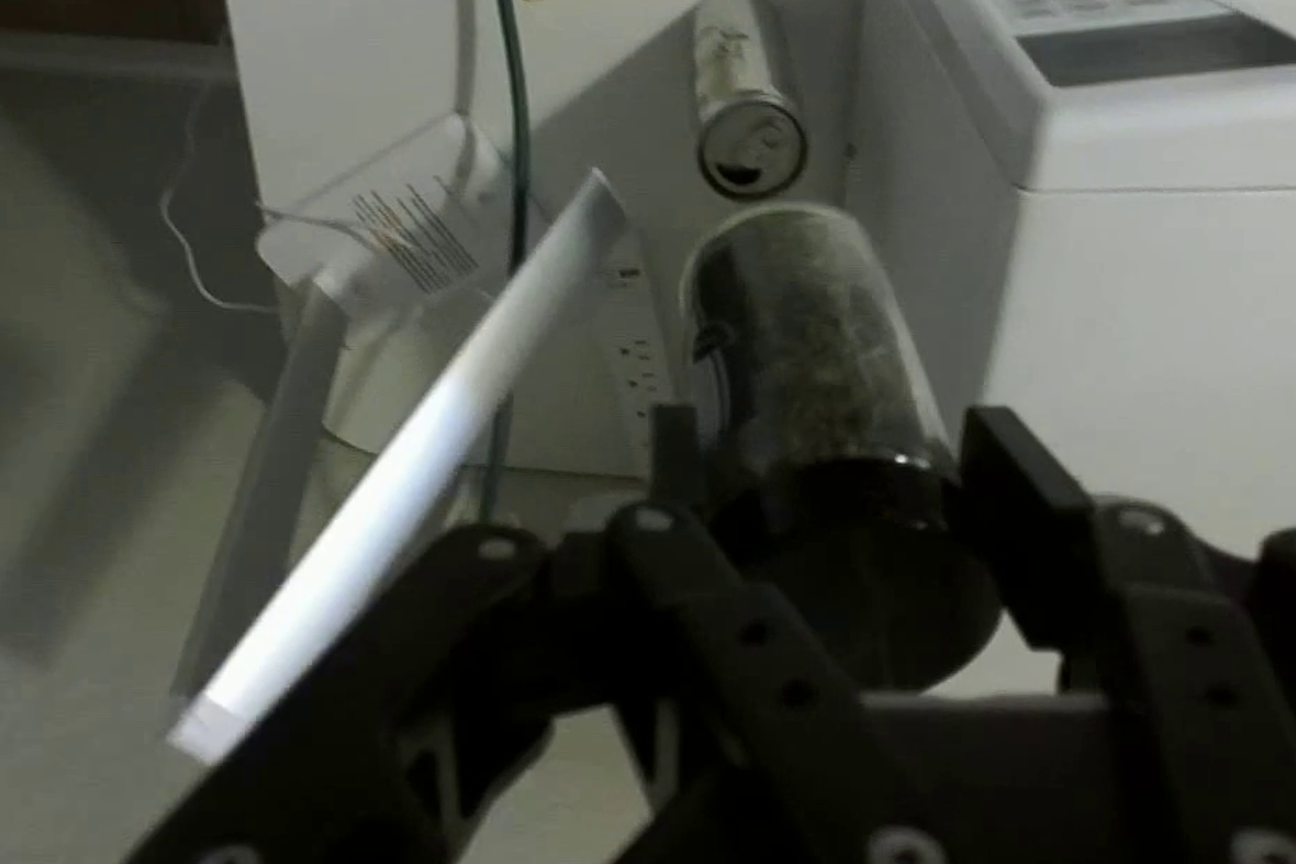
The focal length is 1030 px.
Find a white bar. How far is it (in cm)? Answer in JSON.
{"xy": [329, 586], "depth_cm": 42.0}
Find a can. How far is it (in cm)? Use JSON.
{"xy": [746, 109], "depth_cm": 47.7}
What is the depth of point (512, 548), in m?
0.119
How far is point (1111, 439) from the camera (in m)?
0.384
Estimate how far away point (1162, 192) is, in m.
0.325
